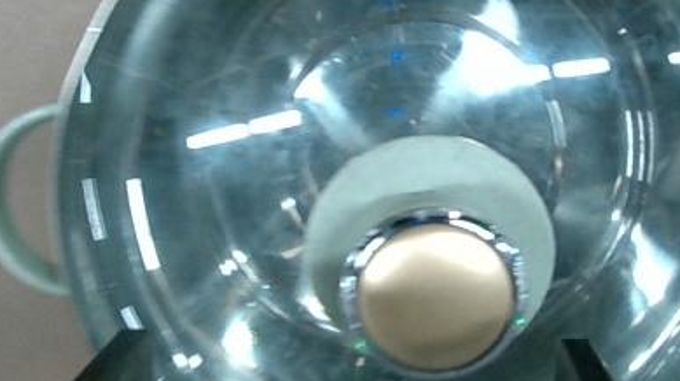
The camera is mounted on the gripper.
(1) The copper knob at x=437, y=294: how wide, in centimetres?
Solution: Roughly 3.5 centimetres.
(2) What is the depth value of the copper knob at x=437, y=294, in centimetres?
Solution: I'd say 14.9 centimetres.
